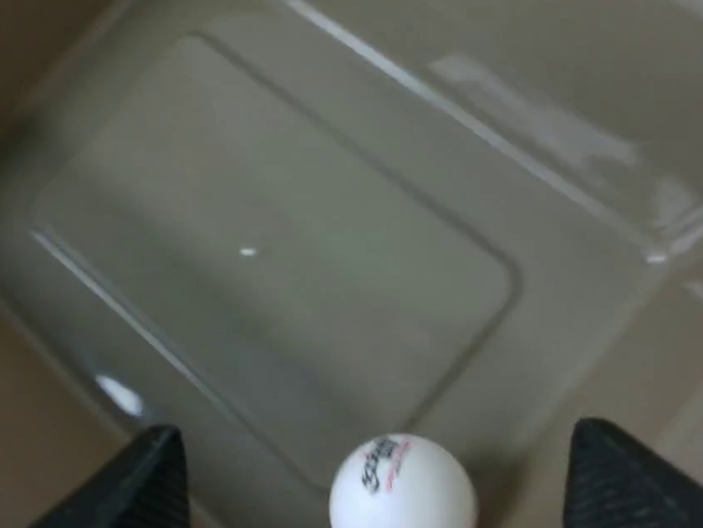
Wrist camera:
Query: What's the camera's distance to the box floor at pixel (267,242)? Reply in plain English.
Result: Close to 27.5 cm.
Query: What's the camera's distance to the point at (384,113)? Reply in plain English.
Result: Close to 27.9 cm.
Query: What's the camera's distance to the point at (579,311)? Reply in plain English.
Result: Close to 24.7 cm.
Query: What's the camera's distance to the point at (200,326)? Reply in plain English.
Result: Close to 27.1 cm.
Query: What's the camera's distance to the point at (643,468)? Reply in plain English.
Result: Close to 9.7 cm.
